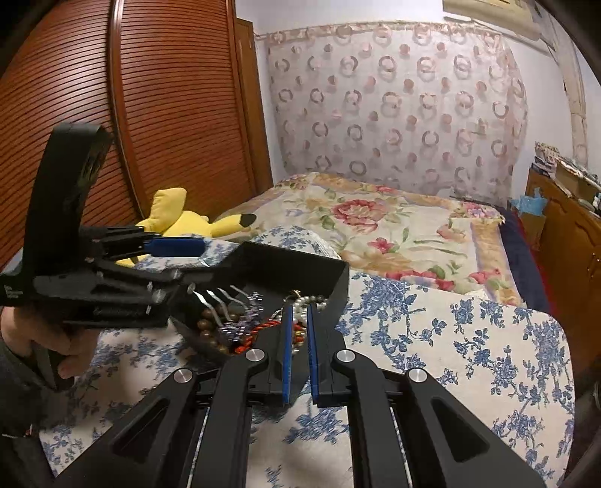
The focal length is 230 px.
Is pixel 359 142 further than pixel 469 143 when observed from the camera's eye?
Yes

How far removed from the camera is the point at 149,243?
0.171 metres

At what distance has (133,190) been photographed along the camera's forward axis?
2.383 ft

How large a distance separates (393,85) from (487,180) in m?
1.094

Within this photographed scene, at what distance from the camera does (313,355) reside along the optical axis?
84mm

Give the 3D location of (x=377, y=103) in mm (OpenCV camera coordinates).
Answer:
(645, -1236, 1538)

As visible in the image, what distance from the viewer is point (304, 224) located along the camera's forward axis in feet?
3.247

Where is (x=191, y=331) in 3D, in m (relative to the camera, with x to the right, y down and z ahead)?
(-0.087, 0.063, 0.166)

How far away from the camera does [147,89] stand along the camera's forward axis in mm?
600

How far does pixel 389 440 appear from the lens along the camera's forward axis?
0.137ft

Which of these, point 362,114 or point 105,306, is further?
point 362,114

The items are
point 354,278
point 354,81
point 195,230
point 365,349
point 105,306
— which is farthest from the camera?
point 354,81

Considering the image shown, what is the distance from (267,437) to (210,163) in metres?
1.163

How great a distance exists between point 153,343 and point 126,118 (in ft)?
2.831

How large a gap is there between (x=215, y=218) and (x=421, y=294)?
1.110m

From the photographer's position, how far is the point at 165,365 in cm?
19.5

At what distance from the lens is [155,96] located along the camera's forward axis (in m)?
0.650
